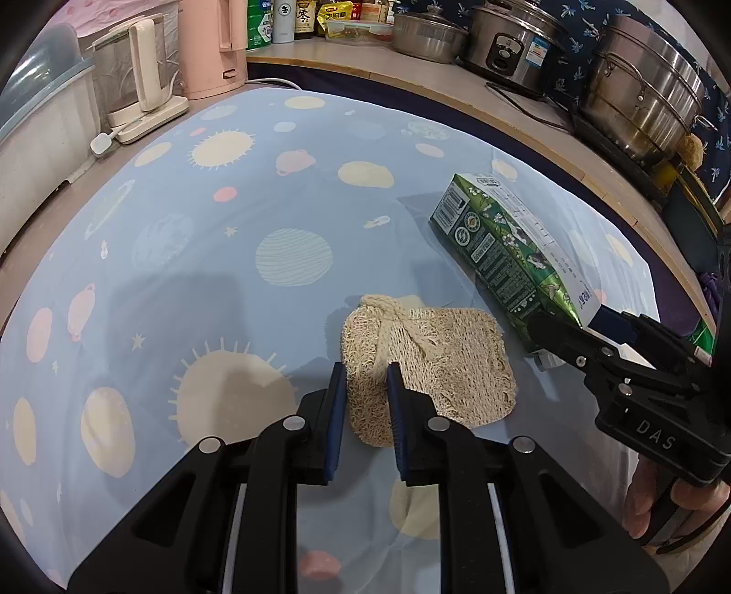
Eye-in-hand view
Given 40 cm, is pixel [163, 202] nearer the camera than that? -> Yes.
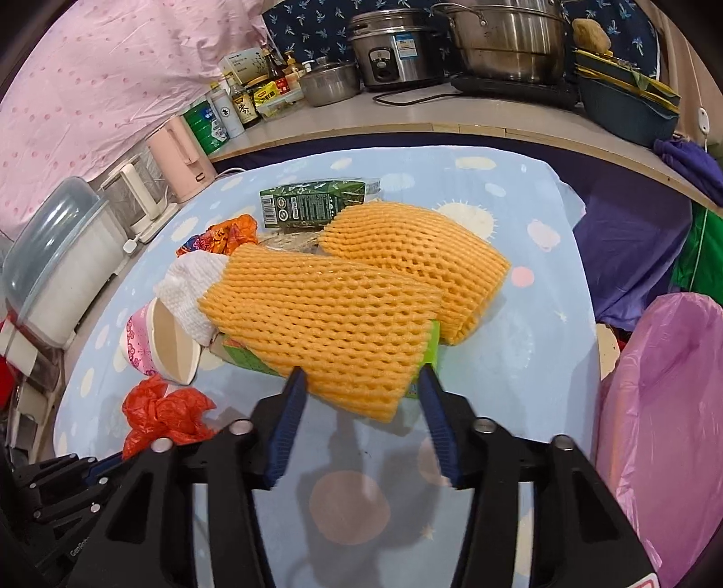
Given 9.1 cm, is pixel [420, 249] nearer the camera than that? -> No.
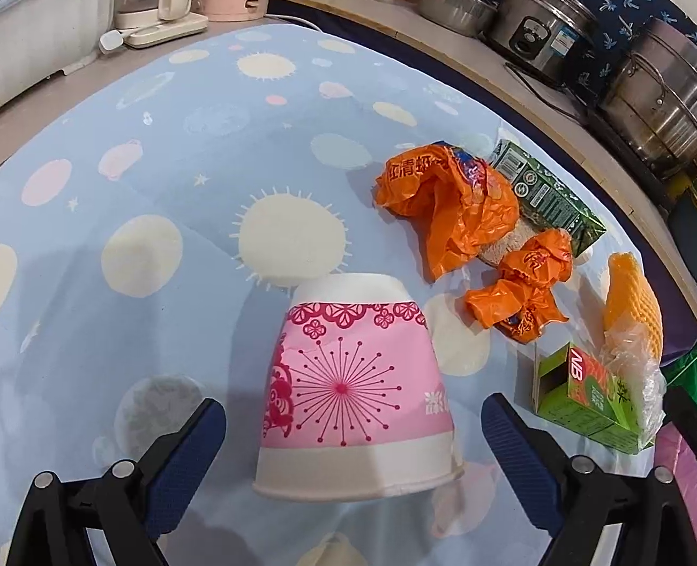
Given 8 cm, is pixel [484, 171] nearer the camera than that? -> No.
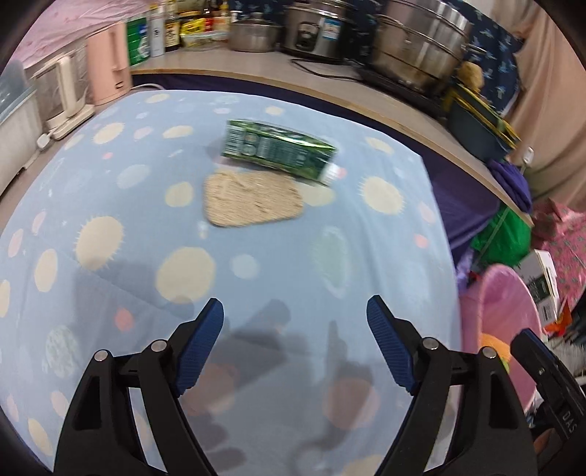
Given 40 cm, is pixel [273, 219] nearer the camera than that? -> Yes.
